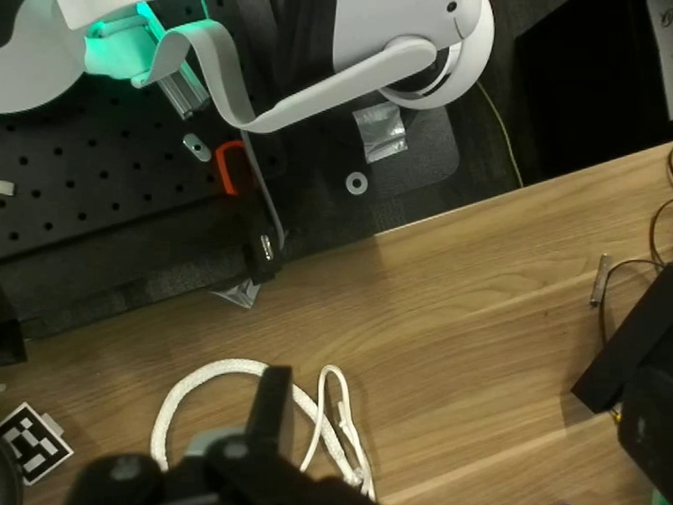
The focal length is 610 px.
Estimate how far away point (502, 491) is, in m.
0.723
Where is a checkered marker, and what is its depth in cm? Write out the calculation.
Position in the image: (27, 430)
Endpoints: (10, 414), (53, 468)
Size in pixels = √((53 - 10)² + (468 - 414)²) = 69 px
Physical size ≈ 6.7 cm
Distance from the camera = focal length · physical size / size in pixels = 610 · 6.7 / 69 = 59.2 cm
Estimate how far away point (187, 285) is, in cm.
54.7
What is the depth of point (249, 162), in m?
0.485
